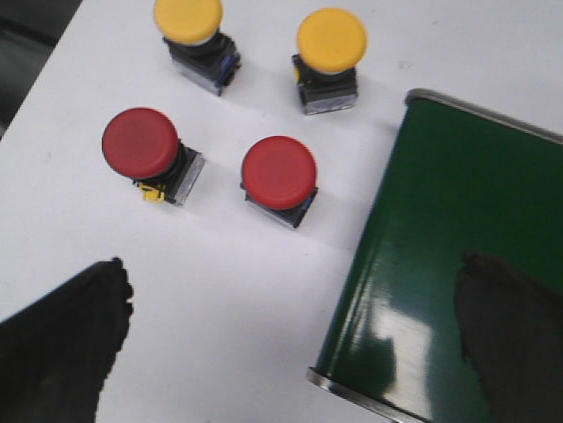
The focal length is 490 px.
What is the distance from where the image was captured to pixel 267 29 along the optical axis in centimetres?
34.0

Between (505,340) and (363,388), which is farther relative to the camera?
(363,388)

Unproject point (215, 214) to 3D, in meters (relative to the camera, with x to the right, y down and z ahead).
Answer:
(-0.043, 0.002, 0.316)

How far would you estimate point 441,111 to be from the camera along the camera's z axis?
254 millimetres

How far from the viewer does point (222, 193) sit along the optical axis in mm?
318

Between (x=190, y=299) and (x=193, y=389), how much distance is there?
0.051m

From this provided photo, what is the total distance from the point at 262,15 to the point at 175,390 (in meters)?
0.252

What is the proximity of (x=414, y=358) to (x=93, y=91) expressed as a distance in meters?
0.262

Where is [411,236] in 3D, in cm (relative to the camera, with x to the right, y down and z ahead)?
(6.5, 1.2, 24.3)

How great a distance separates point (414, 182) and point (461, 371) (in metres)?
0.091

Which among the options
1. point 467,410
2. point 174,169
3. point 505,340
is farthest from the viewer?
point 174,169

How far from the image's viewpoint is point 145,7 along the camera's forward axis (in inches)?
13.62

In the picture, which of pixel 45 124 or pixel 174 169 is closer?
pixel 174 169

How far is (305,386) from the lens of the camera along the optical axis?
29.6cm

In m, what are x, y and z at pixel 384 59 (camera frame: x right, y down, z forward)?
(0.072, -0.105, 0.333)

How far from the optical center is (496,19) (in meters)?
0.338

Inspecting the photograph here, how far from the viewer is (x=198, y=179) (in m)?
0.320

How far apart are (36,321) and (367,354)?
18.0cm

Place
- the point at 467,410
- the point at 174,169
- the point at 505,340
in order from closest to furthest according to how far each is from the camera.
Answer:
the point at 505,340
the point at 467,410
the point at 174,169

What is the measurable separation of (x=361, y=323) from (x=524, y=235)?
0.300 ft

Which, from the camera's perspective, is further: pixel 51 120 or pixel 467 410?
pixel 51 120

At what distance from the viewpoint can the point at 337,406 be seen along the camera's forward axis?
0.294 meters

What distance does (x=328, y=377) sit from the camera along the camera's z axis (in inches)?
9.11
